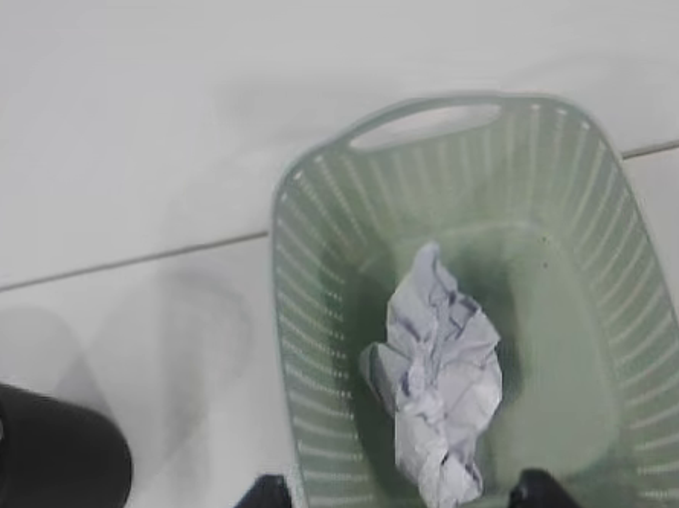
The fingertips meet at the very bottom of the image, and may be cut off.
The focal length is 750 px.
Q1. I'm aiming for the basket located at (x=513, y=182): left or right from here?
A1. Right

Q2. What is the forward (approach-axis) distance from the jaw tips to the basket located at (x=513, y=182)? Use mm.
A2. 266 mm

